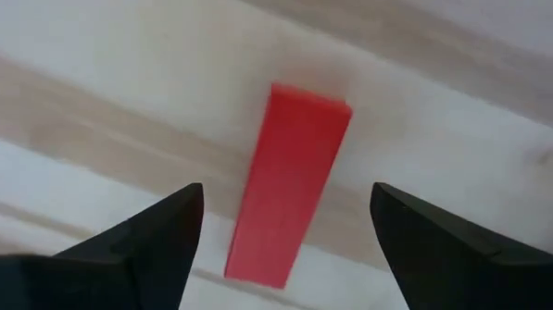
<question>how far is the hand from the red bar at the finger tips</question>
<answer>14 millimeters</answer>
